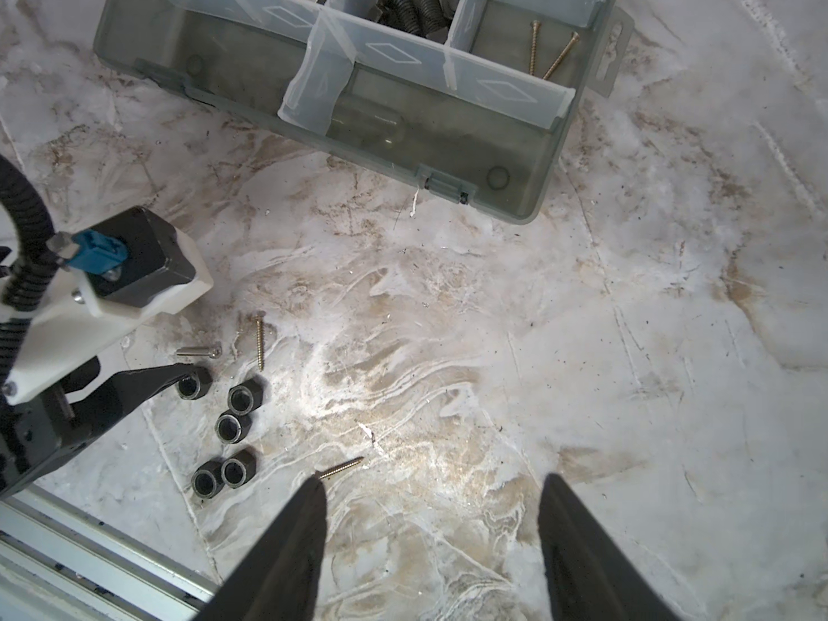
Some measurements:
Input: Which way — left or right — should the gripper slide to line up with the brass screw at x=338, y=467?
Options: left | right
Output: left
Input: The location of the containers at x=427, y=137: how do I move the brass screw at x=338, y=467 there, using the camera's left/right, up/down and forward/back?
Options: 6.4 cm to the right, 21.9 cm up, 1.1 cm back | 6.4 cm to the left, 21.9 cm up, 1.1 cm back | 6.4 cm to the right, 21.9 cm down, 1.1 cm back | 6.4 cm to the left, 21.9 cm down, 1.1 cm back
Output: 6.4 cm to the right, 21.9 cm up, 1.1 cm back
